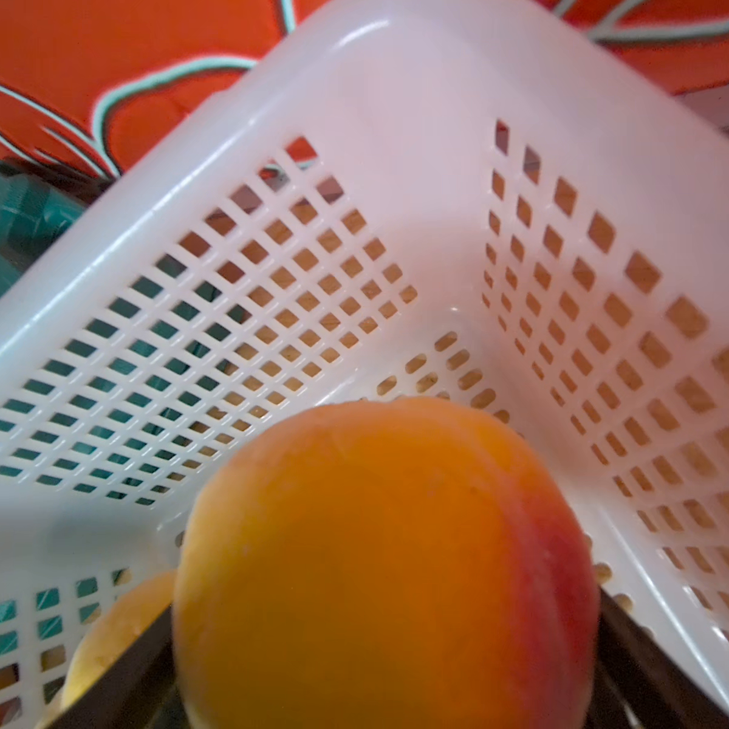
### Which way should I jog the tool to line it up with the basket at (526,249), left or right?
right

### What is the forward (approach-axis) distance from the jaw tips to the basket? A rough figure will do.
3 inches

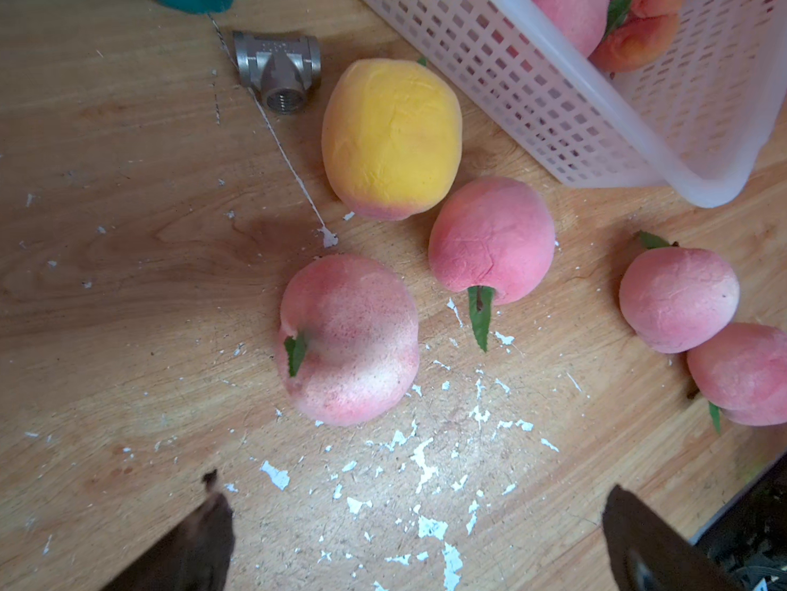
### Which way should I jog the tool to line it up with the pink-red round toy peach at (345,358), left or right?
left

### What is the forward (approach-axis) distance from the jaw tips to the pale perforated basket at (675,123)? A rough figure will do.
8 inches

